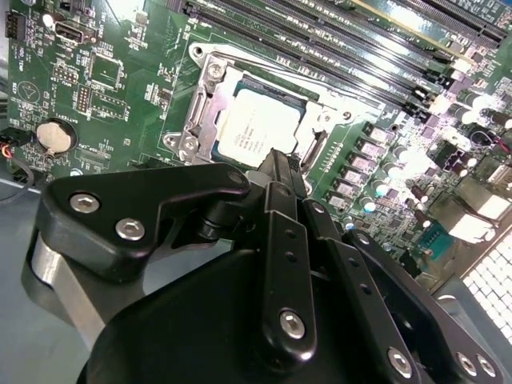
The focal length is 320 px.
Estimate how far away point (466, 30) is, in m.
0.165
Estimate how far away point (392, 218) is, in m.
0.231
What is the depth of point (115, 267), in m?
0.068
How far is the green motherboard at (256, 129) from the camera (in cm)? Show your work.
Actual span: about 30.0 cm
Opposite edges: (22, 129), (506, 129)
Span in pixels = 506 - 22 = 484 px
Depth = focal length * actual span / span in pixels = 320 * 30.0 / 484 = 19.8 cm
